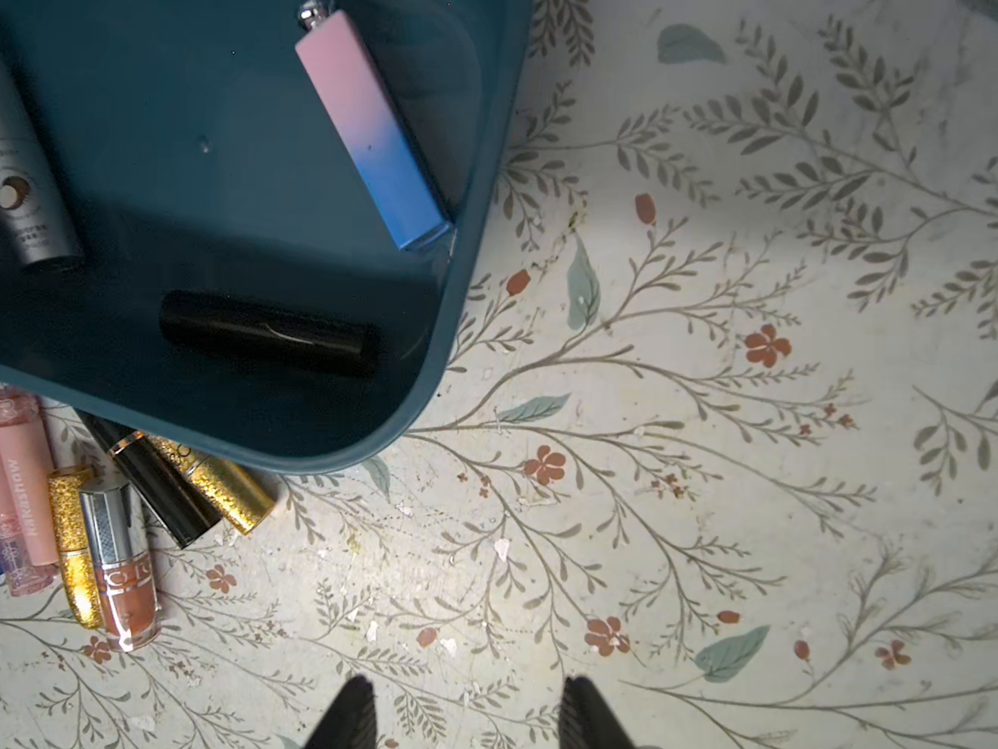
<question>is the slim gold tube at x=80, y=583 on the left or right of the robot's hand in this shot?
[A] left
[B] right</question>
<answer>A</answer>
<question>The pink-to-blue lipstick at x=333, y=49 is the goal: which vertical direction on screen gets the pink gloss tube at x=29, y=580 there?
[A] down
[B] up</question>
<answer>B</answer>
<question>In the frame, are the gripper jaws left or right of the pink gloss tube at x=29, y=580?
[A] left
[B] right</question>
<answer>B</answer>
<question>Which direction, right or left, gets the pink-to-blue lipstick at x=333, y=49 over to the slim gold tube at x=80, y=583?
[A] right
[B] left</question>
<answer>B</answer>
<question>Which way does the pink-to-blue lipstick at x=333, y=49 need to move relative to the camera to reach the slim gold tube at x=80, y=583, farther or closer?
[A] closer
[B] farther</question>
<answer>B</answer>
<question>If the pink gloss tube at x=29, y=580 stays put, does the pink-to-blue lipstick at x=333, y=49 need a nudge closer to the camera or farther from the camera to meet it?
[A] closer
[B] farther</question>
<answer>B</answer>
<question>Vertically in the image, from the slim gold tube at x=80, y=583 to the pink-to-blue lipstick at x=333, y=49: up or down?
[A] down
[B] up</question>
<answer>B</answer>
